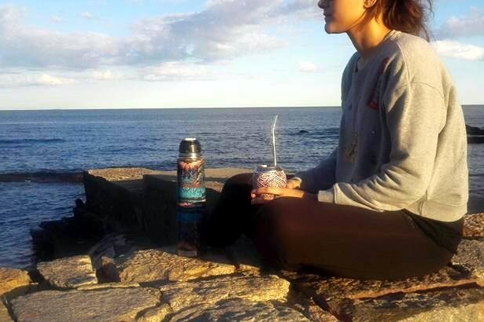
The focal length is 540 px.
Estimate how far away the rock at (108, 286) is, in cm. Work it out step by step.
Edges: (75, 288), (140, 284)
True span: about 32.7 cm
Span in pixels = sqrt((140 - 75)^2 + (288 - 284)^2) = 65 px
Depth = focal length * true span / span in pixels = 540 * 32.7 / 65 = 271.7 cm
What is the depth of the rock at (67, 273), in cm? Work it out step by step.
Edges: (41, 276), (95, 269)
True span: about 30.3 cm
Span in pixels = sqrt((95 - 41)^2 + (276 - 269)^2) = 54 px
Depth = focal length * true span / span in pixels = 540 * 30.3 / 54 = 303.0 cm
